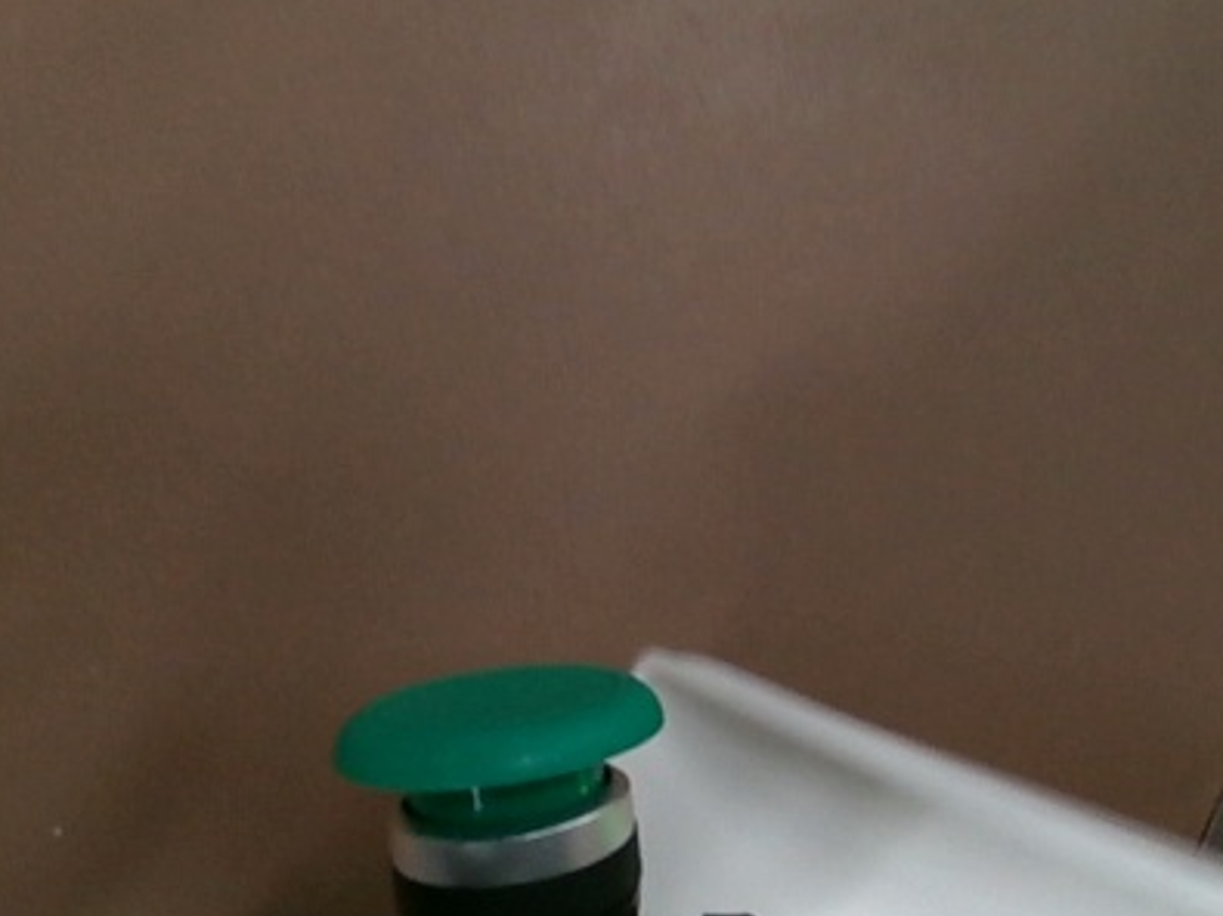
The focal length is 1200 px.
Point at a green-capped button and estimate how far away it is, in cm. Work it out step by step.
Position in the image: (496, 753)
Endpoints: (350, 777), (659, 725)
Size in pixels = √((659 − 350)² + (777 − 725)²) = 313 px
True size ≈ 3.5 cm
Depth = focal length × true size ÷ size in pixels = 1200 × 3.5 ÷ 313 = 13.4 cm
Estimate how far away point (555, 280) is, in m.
0.285
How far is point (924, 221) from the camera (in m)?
0.291
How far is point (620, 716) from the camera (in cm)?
13.7
